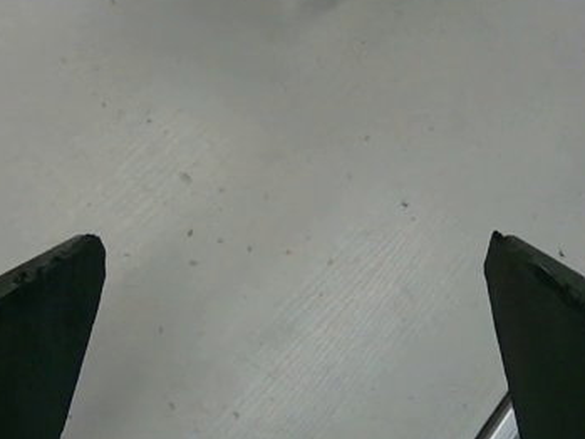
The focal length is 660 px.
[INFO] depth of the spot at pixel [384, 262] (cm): 36.7
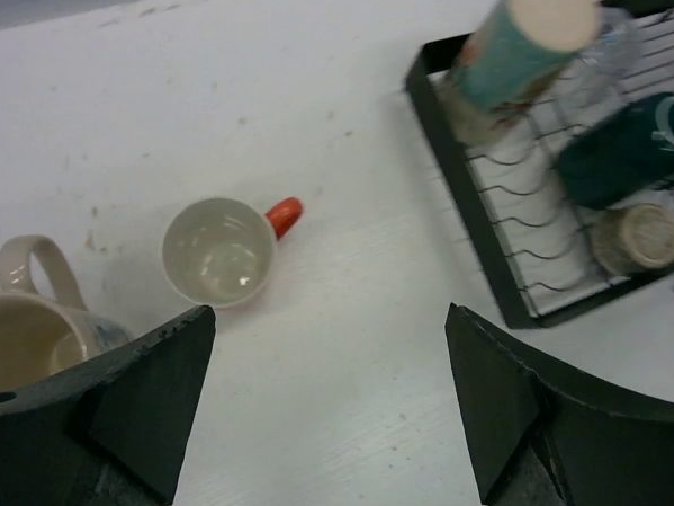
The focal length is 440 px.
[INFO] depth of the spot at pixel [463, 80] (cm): 38.8
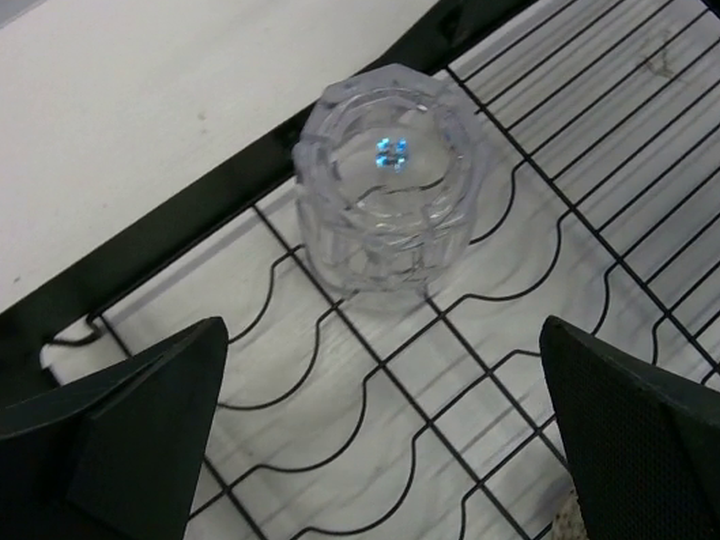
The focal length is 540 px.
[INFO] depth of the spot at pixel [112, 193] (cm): 29.3
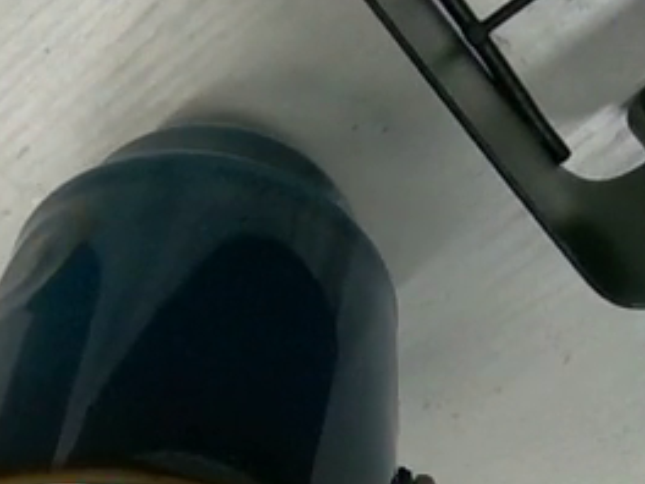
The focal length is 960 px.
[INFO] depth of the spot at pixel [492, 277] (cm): 18.4
